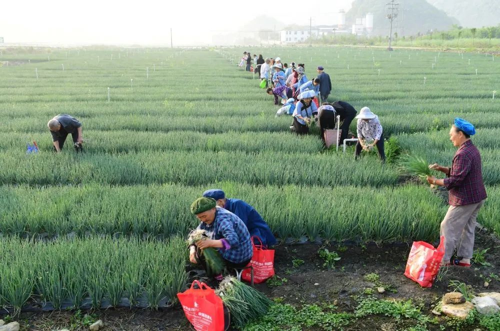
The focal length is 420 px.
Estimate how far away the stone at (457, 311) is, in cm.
334.6
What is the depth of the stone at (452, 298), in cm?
343.0
